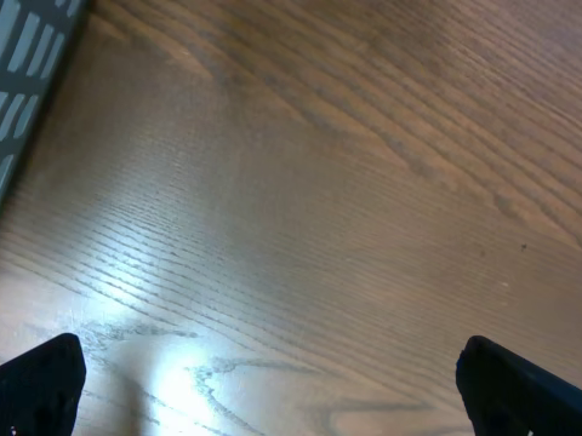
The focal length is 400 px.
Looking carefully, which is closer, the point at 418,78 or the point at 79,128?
the point at 79,128

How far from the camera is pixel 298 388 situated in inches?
13.09

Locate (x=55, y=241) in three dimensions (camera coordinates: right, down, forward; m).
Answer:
(-0.170, 0.017, 0.273)

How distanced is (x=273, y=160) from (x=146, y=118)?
9.4 cm

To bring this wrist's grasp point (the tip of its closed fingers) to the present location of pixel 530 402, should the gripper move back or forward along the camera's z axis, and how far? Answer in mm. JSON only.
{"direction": "back", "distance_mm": 23}

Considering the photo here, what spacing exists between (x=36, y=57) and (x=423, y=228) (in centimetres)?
29.2

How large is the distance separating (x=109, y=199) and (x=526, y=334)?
14.66 inches

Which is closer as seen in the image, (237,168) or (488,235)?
(237,168)

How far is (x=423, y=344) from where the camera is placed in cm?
34.6

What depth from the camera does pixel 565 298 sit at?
363 mm

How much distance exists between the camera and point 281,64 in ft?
0.911

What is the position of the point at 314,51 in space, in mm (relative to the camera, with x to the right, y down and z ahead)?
(16, -118, 280)

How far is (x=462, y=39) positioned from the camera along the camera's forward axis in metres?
0.298

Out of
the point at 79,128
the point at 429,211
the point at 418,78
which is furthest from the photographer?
the point at 429,211

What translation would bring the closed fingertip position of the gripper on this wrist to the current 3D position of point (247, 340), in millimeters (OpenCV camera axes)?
(-29, 65, 221)

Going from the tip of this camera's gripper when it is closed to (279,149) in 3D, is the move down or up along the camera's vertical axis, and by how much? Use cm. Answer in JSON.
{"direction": "up", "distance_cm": 8.4}

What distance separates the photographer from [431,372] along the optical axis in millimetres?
353

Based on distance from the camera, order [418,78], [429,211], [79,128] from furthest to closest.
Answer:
[429,211]
[418,78]
[79,128]

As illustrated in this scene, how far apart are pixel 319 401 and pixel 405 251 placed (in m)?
0.148

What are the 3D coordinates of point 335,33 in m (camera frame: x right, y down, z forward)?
(0.031, -0.131, 0.280)

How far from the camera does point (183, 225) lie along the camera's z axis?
287mm

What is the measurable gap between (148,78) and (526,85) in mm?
285

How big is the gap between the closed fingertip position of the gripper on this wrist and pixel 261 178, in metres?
0.207

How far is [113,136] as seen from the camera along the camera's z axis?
26.6 cm

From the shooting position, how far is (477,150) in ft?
1.045

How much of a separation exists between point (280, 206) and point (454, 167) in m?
0.141

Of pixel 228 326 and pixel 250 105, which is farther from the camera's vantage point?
pixel 228 326
